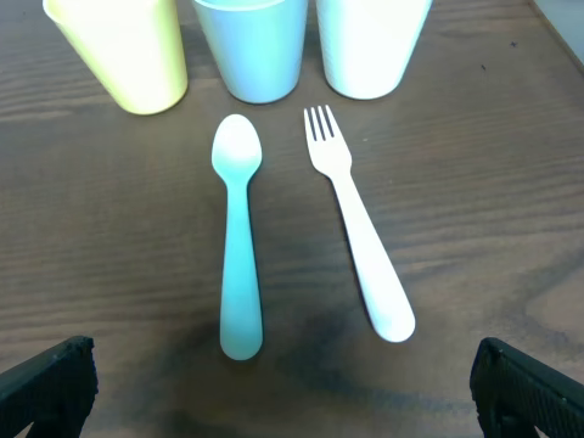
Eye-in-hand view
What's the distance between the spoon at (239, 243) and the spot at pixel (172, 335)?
6.2 cm
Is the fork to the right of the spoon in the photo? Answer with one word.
Yes
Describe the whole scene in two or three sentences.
A light blue spoon and a white fork lie side by side on a dark surface with a wood grain. Behind them stands a row of three cups, one pale yellow, one blue and one very pale. The black fingers of a gripper reach in from the lower left and lower right corners.
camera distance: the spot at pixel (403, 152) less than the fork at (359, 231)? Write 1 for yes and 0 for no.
0
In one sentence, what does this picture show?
A spoon and a fork lie on a dark wooden surface in front of three cups, with black gripper fingers at the lower corners.
